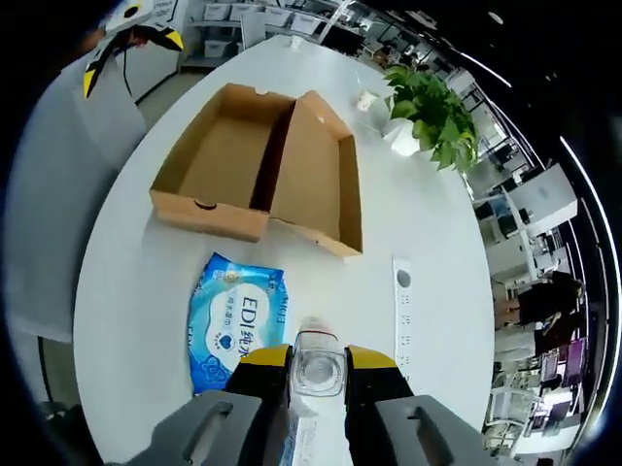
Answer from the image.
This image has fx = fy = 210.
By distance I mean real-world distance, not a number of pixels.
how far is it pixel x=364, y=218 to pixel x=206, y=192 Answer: 303 mm
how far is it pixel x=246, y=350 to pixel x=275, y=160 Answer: 272 mm
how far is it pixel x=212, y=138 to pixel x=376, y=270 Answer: 415 mm
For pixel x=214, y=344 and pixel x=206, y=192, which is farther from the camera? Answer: Pixel x=206, y=192
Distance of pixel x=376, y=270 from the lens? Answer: 378 mm
